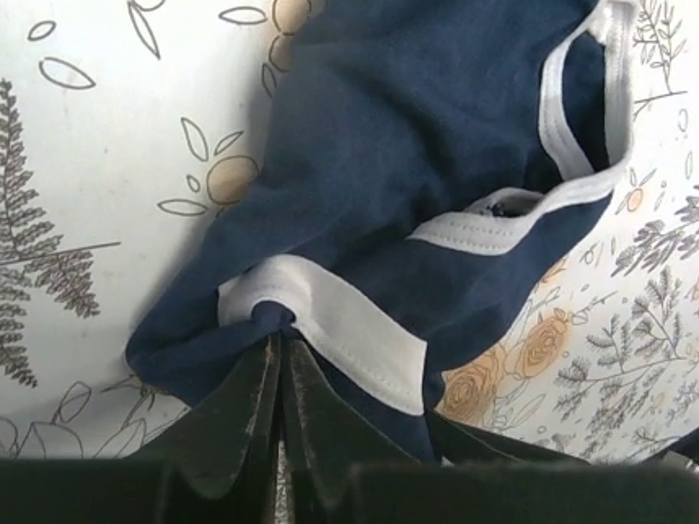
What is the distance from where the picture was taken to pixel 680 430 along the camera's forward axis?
1.277ft

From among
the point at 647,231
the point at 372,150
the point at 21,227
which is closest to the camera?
the point at 21,227

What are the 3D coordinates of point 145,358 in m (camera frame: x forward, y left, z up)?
(0.137, 0.045, -0.021)

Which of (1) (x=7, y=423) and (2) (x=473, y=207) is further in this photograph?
(2) (x=473, y=207)

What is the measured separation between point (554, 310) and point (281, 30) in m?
0.16

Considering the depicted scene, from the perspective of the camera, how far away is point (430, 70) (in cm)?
14.4

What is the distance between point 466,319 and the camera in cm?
16.7

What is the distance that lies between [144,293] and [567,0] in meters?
0.13

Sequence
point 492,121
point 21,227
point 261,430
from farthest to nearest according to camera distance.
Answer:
point 492,121
point 21,227
point 261,430

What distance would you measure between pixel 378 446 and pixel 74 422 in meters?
0.08

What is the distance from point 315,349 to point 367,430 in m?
0.05

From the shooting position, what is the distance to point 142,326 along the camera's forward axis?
13.5 centimetres

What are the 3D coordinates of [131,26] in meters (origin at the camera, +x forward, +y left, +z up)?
(0.113, 0.039, 0.043)

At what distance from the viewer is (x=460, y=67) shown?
15.1 cm

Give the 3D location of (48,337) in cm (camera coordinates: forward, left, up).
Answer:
(12.4, 6.1, -1.5)

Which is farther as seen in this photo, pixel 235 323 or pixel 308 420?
pixel 235 323

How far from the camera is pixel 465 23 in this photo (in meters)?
0.14

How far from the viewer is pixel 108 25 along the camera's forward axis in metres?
0.11

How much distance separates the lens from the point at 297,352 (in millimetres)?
130

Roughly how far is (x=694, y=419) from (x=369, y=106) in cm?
35.1

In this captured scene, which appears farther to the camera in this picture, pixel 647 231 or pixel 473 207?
pixel 647 231

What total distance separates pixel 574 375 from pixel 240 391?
20.6 centimetres

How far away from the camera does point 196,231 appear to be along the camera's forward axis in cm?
13.7
